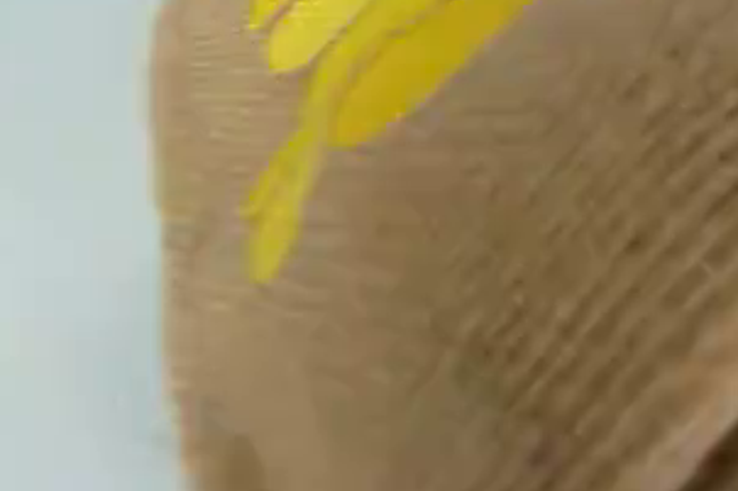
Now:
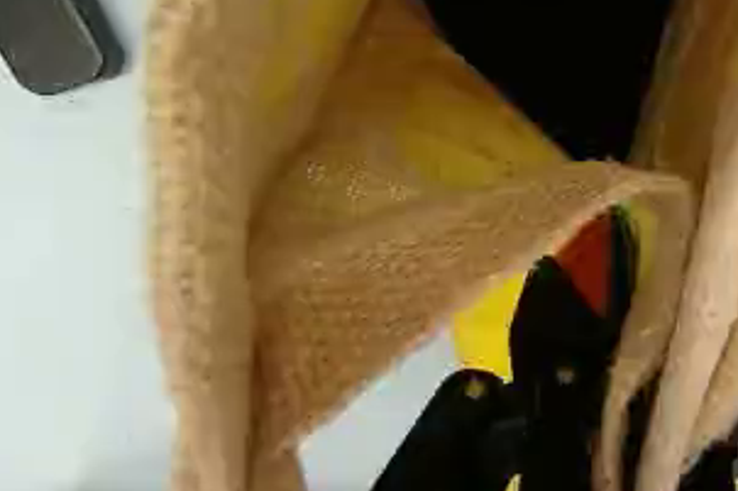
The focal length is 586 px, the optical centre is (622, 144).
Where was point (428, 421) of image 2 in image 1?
on the gripper
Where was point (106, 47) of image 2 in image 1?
out of view
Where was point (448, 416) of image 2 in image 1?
on the gripper
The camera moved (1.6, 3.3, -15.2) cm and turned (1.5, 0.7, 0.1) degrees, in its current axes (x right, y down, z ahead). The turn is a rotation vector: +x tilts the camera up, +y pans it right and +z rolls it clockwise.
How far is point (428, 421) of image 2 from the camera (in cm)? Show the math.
In image 1: it moves with the camera, so can't triangulate
Depth ≈ 11.9 cm
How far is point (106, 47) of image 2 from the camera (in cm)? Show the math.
In image 1: out of view, so can't triangulate
Depth ≈ 43.1 cm
